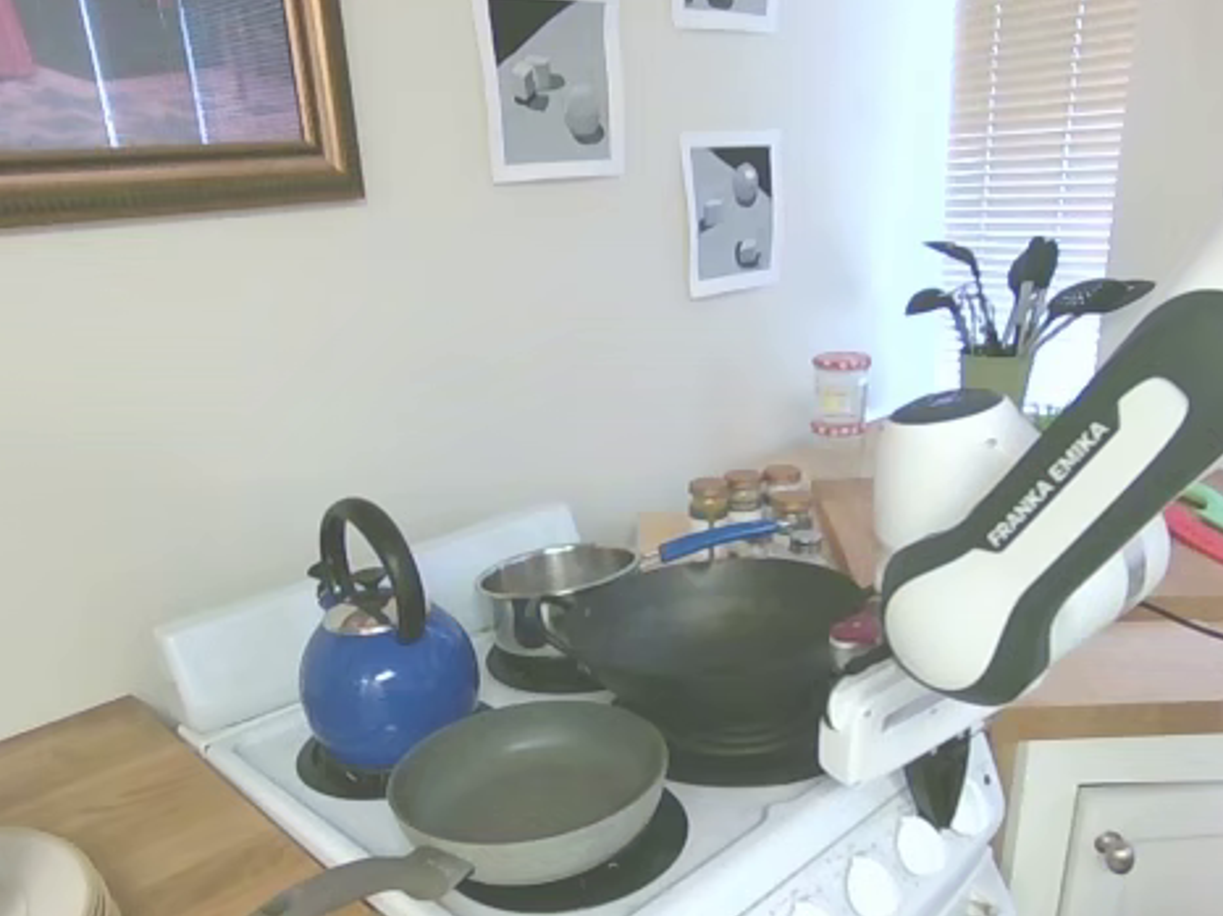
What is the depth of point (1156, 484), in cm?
44.6
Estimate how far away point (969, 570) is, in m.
0.525
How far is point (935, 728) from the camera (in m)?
0.731
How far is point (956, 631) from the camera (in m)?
0.536
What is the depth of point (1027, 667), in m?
0.530
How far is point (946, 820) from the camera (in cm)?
79.4
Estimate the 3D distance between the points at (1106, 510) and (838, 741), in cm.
28.1
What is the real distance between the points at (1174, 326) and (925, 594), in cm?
17.5
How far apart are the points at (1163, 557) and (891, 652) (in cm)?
17.5
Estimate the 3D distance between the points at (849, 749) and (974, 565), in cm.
21.1
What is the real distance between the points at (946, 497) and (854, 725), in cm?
16.3
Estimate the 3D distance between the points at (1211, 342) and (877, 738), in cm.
35.4
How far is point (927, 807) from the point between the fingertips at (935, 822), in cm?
2.8
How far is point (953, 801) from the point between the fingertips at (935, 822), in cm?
2.8
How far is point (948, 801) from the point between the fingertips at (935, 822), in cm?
3.0
